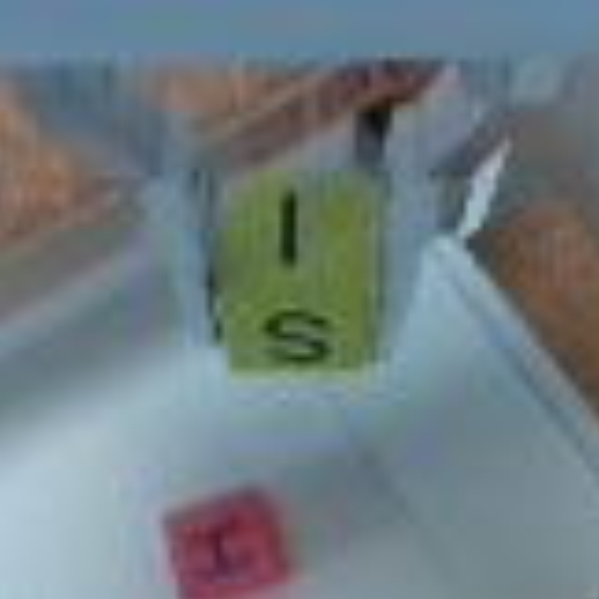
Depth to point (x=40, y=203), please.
~0.240 metres.
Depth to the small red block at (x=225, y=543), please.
~0.274 metres.
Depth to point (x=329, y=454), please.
~0.315 metres.
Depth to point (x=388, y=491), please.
~0.309 metres.
